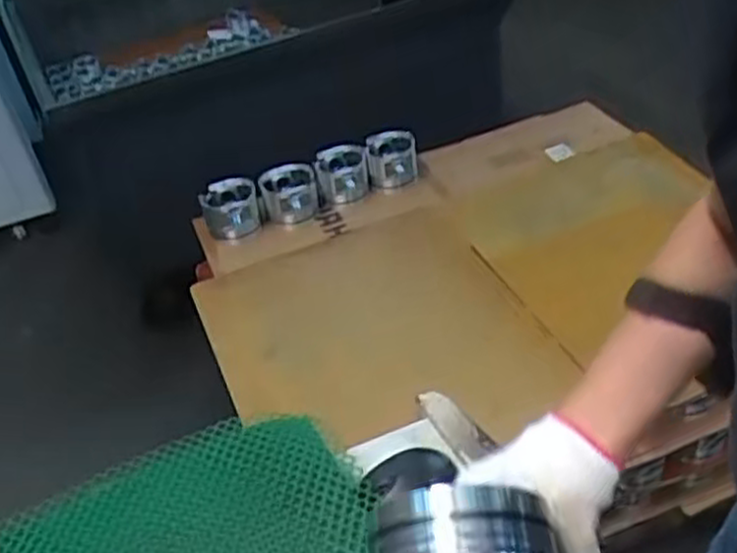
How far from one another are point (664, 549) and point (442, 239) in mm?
756

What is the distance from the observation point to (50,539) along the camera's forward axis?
672 millimetres

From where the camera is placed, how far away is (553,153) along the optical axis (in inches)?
70.69

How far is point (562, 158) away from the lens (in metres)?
1.78

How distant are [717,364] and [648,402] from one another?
54 millimetres

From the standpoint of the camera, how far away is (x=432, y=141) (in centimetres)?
235.2

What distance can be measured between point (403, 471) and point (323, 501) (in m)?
0.09

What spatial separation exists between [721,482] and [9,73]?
2.06 metres

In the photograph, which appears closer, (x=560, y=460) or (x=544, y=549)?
(x=544, y=549)

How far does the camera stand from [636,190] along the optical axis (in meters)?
1.58

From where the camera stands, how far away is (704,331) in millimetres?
492

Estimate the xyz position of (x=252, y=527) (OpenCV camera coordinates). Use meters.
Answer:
(-0.098, 0.214, 0.669)

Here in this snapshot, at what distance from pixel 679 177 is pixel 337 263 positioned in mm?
742

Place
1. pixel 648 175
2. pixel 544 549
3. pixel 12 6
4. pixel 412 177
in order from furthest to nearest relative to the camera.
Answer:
pixel 12 6
pixel 412 177
pixel 648 175
pixel 544 549

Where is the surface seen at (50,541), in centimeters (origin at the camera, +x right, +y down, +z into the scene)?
(-26.8, 22.4, 67.1)

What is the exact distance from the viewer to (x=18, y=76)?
89.53 inches

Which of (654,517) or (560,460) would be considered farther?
(654,517)

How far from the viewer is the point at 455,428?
32.90 inches

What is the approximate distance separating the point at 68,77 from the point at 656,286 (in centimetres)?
189.6

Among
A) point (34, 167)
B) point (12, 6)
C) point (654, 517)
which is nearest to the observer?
point (654, 517)

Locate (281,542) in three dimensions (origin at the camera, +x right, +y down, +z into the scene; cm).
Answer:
(-7.2, 22.3, 65.7)

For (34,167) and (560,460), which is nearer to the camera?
(560,460)

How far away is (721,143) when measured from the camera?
303 mm
